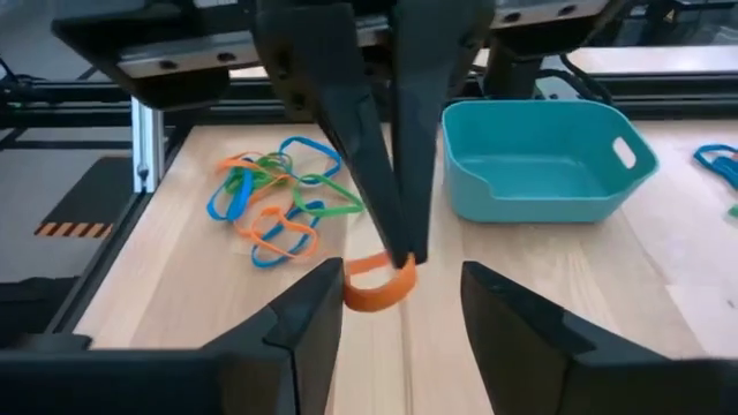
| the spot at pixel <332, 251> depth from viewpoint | 11.7 in |
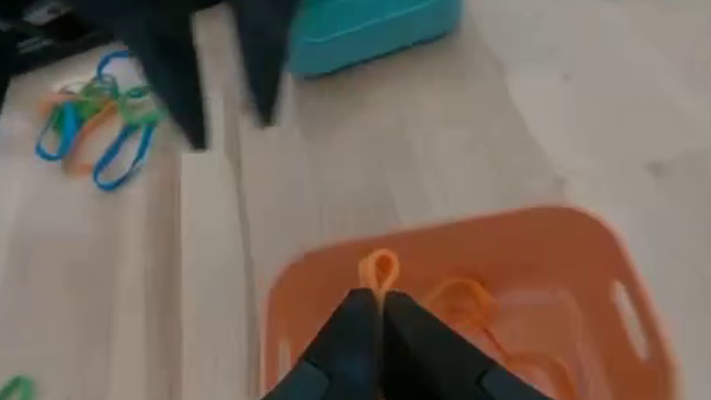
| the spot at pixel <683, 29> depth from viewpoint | 14.4 in |
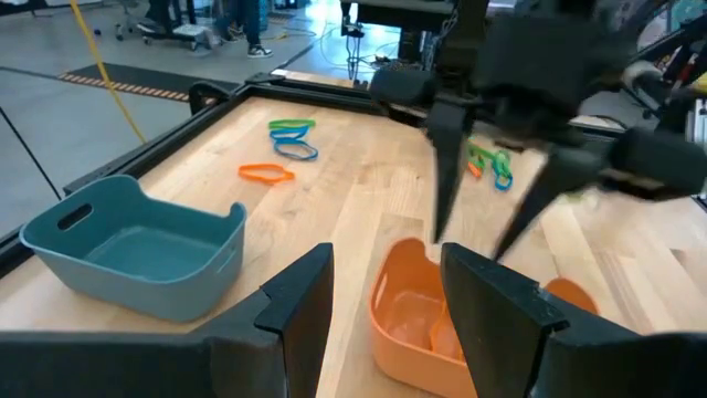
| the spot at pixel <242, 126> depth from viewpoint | 22.7 in |
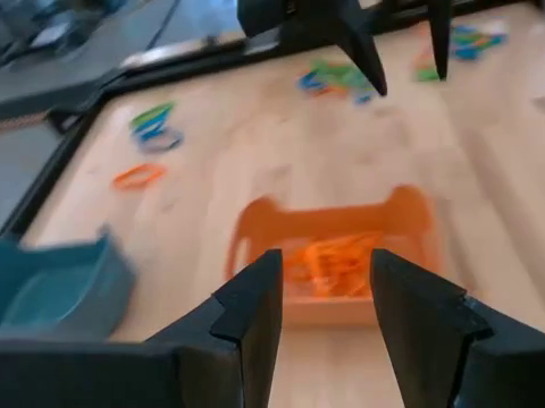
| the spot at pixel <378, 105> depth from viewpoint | 18.1 in |
